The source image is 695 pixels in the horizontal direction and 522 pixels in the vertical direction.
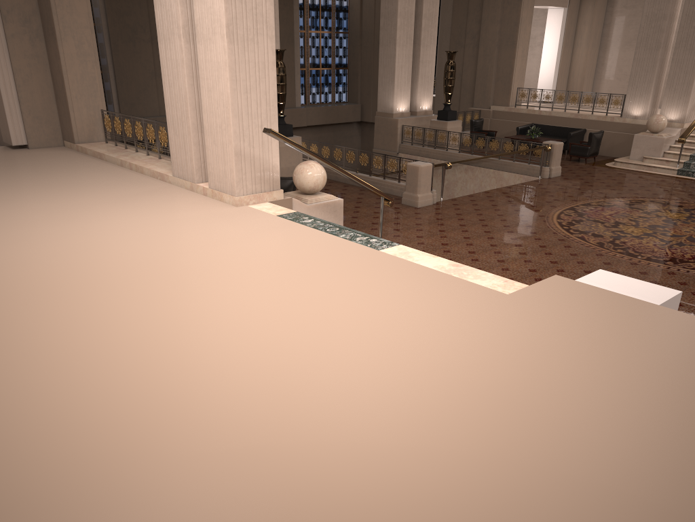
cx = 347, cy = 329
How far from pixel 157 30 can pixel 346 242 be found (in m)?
4.29

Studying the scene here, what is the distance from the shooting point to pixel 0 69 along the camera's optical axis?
11.0 metres

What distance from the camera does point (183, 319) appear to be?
14.9 feet

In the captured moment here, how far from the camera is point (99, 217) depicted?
7.18 meters

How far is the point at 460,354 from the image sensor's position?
4.08m

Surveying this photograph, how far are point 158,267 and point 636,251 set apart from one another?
24.4 feet

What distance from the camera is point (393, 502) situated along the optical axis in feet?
8.99

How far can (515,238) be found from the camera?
10.0 meters

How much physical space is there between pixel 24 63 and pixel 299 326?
1006 cm

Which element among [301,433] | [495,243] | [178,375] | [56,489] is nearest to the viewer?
[56,489]

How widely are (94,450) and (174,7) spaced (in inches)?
257

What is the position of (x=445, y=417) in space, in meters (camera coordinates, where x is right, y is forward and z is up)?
(0.55, 3.38, -0.50)

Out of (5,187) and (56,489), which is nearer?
(56,489)

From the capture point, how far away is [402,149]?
17874 millimetres

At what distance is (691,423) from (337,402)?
6.57 ft

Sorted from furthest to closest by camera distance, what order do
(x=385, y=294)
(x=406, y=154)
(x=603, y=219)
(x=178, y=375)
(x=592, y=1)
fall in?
(x=592, y=1)
(x=406, y=154)
(x=603, y=219)
(x=385, y=294)
(x=178, y=375)

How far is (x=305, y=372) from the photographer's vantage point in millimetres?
3821

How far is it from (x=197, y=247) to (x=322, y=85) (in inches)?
812

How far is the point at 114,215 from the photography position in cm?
724

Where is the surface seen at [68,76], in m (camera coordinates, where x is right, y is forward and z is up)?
(-5.16, 11.08, 4.68)

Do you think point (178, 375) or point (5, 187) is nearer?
point (178, 375)

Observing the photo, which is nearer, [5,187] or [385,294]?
[385,294]

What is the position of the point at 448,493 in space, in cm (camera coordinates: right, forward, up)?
(47, 280, -77)
